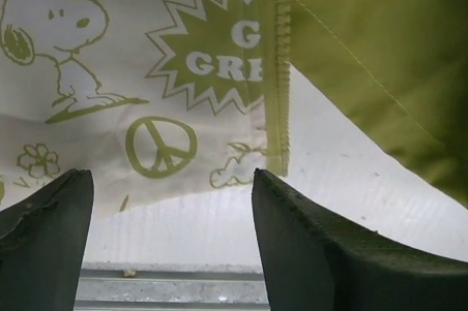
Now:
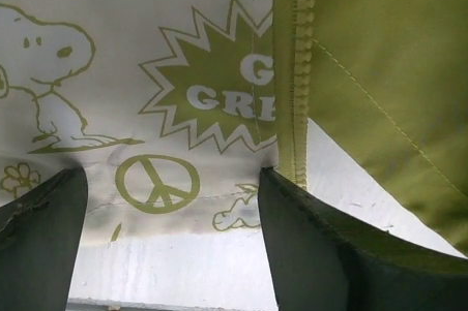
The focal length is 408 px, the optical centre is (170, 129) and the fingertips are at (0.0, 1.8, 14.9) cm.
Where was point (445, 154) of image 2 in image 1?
[416, 102]
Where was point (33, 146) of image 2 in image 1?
[52, 110]
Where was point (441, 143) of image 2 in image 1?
[413, 92]
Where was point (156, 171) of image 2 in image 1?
[159, 134]
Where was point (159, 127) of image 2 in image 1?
[162, 89]
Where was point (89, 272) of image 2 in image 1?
[108, 234]
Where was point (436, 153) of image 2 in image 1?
[409, 102]
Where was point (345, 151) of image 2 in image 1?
[332, 102]
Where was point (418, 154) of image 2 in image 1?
[395, 103]
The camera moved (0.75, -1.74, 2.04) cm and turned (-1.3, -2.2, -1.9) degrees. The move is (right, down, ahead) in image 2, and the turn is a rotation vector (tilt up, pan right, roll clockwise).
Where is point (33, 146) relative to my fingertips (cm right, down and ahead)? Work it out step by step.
In image 1: (52, 110)
Lens distortion: small
Without the rotation = (52, 110) rotated by (1.3, 2.2, 1.9) degrees = (69, 97)
Disparity in y = 97 − 146 = -49 px
Pixels from centre = 97 − 129 = -32 px
Depth = (focal length × move down − pixels from centre × move ahead) / disparity = (408 × (-1.74) − (-32) × 2.04) / (-49) = (-709.92 − (-65.28)) / (-49) = -644.64 / (-49) = 13.2 cm
Right of the camera = (x − centre x) × depth / focal length = (33 − 170) × 13.2 / 408 = -4.4 cm
Down from the camera = (y − centre y) × depth / focal length = (146 − 129) × 13.2 / 408 = 0.5 cm
Offset = (right, down, depth) − fingertips = (-4.4, 0.5, 13.2) − (0.0, 1.8, 14.9) = (-4.4, -1.3, -1.7) cm
Between the fingers? no
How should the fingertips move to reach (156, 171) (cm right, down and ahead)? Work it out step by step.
In image 1: (159, 134)
Lens distortion: small
Without the rotation = (159, 134) rotated by (1.3, 2.2, 1.9) degrees = (175, 125)
Disparity in y = 125 − 171 = -46 px
Pixels from centre = 125 − 129 = -4 px
Depth = (focal length × move down − pixels from centre × move ahead) / disparity = (408 × (-1.74) − (-4) × 2.04) / (-46) = (-709.92 − (-8.16)) / (-46) = -701.76 / (-46) = 15.3 cm
Right of the camera = (x − centre x) × depth / focal length = (156 − 170) × 15.3 / 408 = -0.5 cm
Down from the camera = (y − centre y) × depth / focal length = (171 − 129) × 15.3 / 408 = 1.6 cm
Offset = (right, down, depth) − fingertips = (-0.5, 1.6, 15.3) − (0.0, 1.8, 14.9) = (-0.5, -0.2, 0.4) cm
Between the fingers? yes
